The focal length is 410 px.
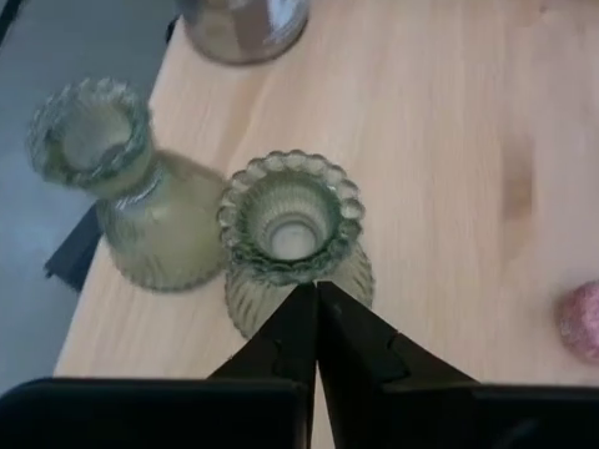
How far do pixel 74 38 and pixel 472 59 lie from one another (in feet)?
5.619

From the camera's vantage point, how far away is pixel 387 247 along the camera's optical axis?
199mm

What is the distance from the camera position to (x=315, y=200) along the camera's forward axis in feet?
0.400

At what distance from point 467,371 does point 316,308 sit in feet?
0.407

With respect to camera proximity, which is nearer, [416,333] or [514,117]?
[416,333]

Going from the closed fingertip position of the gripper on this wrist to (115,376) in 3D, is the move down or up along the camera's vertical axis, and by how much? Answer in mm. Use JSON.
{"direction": "down", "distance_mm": 50}

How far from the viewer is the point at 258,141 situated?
0.220 meters

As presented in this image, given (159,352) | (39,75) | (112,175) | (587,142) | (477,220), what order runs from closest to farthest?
1. (112,175)
2. (159,352)
3. (477,220)
4. (587,142)
5. (39,75)

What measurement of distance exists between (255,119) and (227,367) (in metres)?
0.183

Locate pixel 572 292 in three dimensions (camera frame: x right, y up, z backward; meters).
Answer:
(0.218, -0.055, -0.334)

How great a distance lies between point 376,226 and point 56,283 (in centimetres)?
126.4

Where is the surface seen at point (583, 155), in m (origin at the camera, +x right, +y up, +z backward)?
(0.255, 0.062, -0.377)

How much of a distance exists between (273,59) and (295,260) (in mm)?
162

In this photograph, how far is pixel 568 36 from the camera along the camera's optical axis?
16.63 inches

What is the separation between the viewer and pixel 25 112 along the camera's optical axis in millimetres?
1389

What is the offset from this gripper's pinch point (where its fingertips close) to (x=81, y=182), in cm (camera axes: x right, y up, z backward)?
(-6.7, 3.3, -0.5)

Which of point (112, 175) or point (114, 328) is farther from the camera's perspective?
point (114, 328)

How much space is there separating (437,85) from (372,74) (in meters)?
0.036

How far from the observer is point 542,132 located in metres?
0.386

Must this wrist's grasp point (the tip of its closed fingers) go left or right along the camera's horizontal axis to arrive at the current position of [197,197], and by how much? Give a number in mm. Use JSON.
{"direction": "left", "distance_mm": 46}

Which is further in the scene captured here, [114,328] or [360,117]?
[360,117]

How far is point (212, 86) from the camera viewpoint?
0.233 m

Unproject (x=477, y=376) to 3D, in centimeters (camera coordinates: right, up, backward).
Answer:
(7.7, -6.6, -17.9)

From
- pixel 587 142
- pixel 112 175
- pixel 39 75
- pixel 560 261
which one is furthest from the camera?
pixel 39 75

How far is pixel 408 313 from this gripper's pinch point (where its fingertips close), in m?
0.094

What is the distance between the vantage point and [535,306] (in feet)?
1.090

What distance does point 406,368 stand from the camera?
0.062 m
